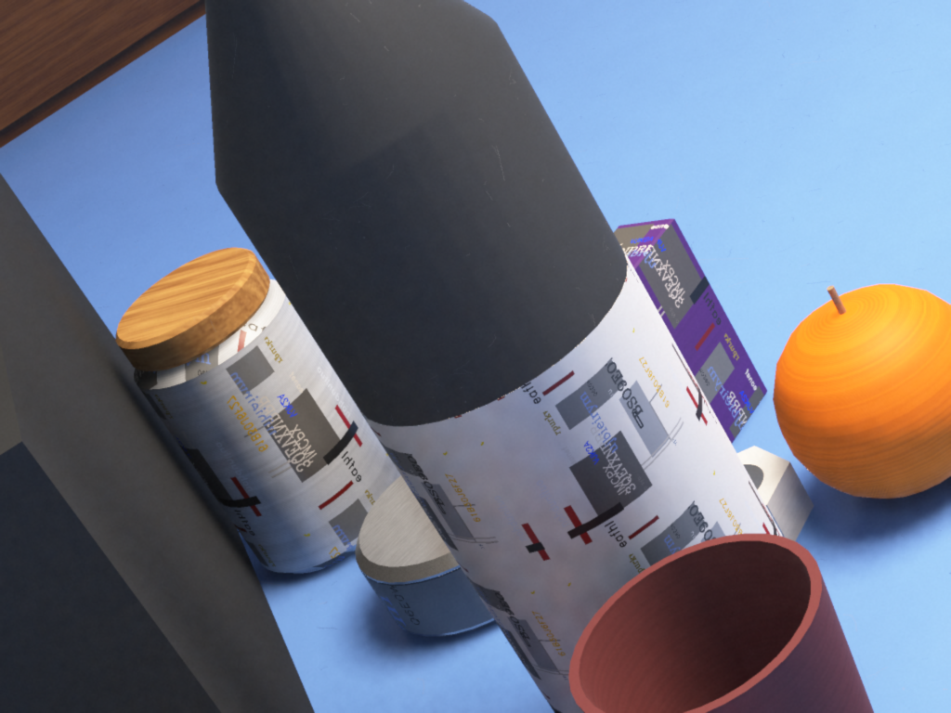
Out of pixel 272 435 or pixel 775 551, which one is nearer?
pixel 775 551

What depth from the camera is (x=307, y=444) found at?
86.4 cm

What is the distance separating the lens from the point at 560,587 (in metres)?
0.615

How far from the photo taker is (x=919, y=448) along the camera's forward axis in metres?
0.697

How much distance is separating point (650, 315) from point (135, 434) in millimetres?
259

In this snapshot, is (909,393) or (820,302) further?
(820,302)

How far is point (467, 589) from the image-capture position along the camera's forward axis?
2.569 feet

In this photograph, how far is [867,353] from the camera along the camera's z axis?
69.7cm

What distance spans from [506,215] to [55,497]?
0.137 m

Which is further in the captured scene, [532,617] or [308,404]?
[308,404]

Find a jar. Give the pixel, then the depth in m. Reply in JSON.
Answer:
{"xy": [256, 409], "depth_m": 0.852}

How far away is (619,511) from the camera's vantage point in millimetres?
604

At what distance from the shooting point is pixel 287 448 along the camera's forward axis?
33.91 inches

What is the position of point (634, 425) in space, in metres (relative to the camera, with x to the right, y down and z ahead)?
(0.044, 0.019, 0.601)

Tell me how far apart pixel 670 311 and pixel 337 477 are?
0.163m

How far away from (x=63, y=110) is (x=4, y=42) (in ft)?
0.231

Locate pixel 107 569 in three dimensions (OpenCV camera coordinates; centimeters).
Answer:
(-9.5, 5.5, 56.4)

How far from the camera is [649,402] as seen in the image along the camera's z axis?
23.80 inches
